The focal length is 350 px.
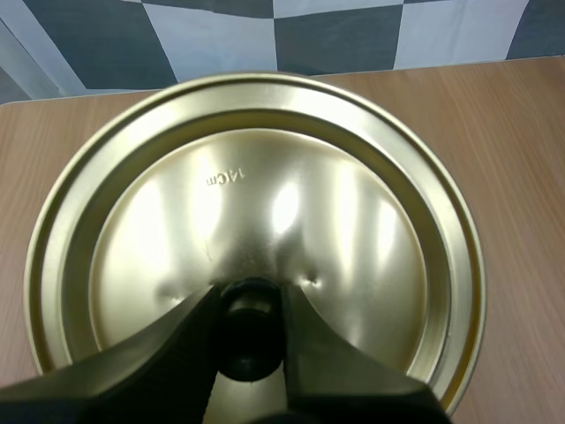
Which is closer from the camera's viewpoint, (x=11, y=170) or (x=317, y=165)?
(x=317, y=165)

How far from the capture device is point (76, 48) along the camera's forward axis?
1.587ft

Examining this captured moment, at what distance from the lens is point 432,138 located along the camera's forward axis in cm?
41.2

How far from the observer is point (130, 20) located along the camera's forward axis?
43.2 cm

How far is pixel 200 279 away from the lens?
0.480 ft

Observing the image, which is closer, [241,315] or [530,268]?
[241,315]

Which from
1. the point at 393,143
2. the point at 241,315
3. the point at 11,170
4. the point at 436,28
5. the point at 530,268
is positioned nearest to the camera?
the point at 241,315

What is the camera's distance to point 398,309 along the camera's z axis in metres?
0.149

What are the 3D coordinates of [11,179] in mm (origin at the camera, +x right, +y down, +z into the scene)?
(-326, -37, 400)

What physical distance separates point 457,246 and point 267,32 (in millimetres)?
382

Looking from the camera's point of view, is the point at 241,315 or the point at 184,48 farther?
the point at 184,48

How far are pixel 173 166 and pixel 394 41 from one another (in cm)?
40.6

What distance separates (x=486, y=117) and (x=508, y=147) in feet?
0.152

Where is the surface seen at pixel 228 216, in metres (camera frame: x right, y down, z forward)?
(-0.026, 0.002, 0.147)

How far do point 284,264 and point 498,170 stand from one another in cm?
35.2

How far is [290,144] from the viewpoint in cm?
15.0

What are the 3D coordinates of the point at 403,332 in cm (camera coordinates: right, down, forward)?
(5.0, 5.3, 14.8)

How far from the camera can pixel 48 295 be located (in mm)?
139

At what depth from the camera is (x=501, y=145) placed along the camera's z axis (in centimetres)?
40.6

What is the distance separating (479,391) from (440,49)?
16.21 inches

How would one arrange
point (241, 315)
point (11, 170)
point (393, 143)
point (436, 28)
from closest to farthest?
point (241, 315) < point (393, 143) < point (11, 170) < point (436, 28)

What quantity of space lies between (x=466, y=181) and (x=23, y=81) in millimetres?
633

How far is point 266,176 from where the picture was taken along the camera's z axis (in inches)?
5.86
